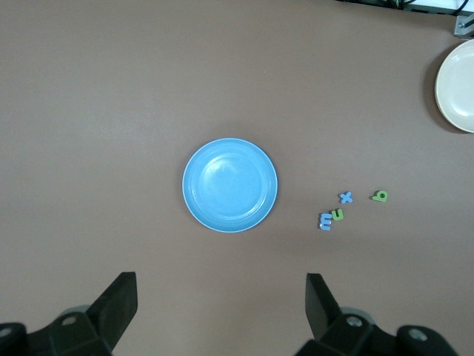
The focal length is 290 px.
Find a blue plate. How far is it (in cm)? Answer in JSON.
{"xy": [229, 179], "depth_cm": 62.2}
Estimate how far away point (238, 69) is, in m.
0.613
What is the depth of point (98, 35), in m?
0.598
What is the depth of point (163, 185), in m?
0.623
